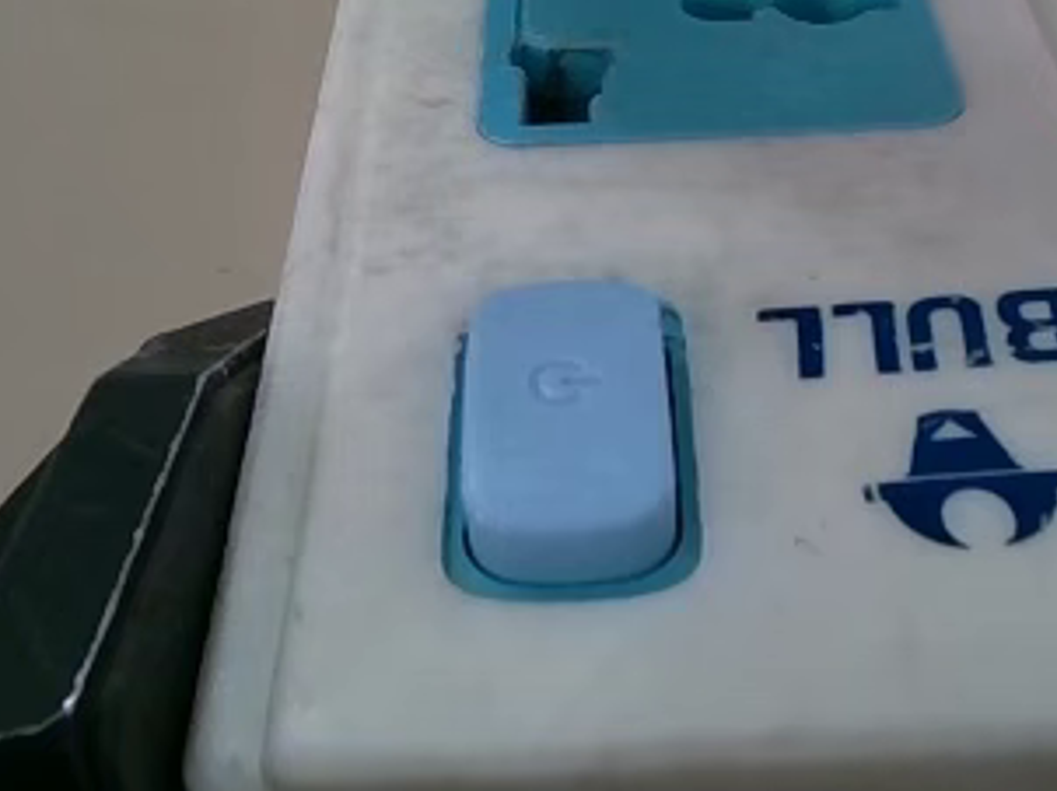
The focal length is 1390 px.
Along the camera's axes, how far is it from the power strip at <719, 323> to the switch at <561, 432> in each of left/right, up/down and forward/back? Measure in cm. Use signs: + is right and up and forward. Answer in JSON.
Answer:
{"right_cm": -0.8, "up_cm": -0.5, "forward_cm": -0.8}
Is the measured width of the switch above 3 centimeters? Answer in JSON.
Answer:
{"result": false}
